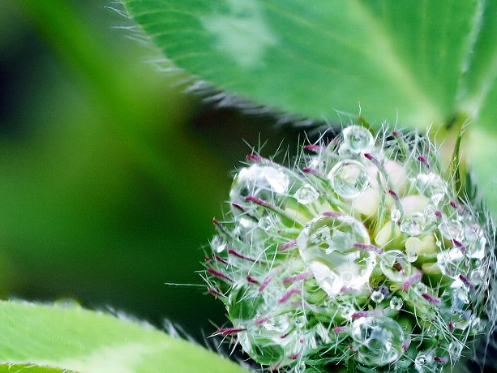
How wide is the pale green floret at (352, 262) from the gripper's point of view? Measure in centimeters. Approximately 1.5 cm
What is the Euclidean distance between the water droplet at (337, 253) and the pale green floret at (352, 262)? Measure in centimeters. Approximately 0.1 cm
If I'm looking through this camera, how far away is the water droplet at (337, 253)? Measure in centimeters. Approximately 5.9 cm
